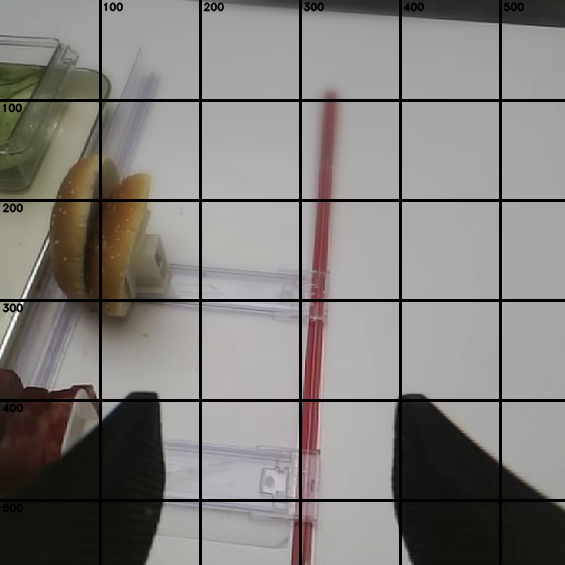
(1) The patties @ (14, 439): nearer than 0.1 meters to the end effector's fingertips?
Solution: no
